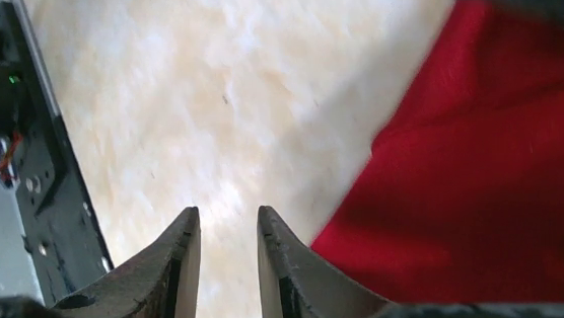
- camera-nearest of point [264, 223] and point [68, 209]: Point [264, 223].
- closest between point [411, 147] and point [203, 184]: Point [411, 147].
- point [68, 29] or point [0, 291] farther away: Point [0, 291].
- point [304, 195] distance from viewpoint: 17.5 centimetres.
- line length point [68, 209] to point [203, 184]: 16.2 centimetres.
